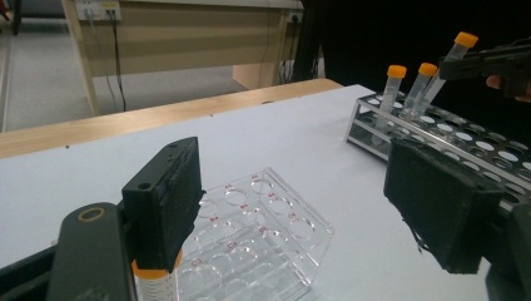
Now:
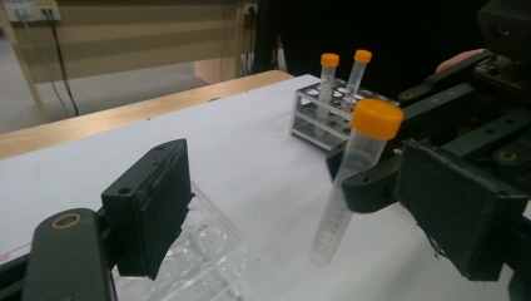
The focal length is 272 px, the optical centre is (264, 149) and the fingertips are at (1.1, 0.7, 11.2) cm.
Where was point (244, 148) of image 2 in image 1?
[302, 151]
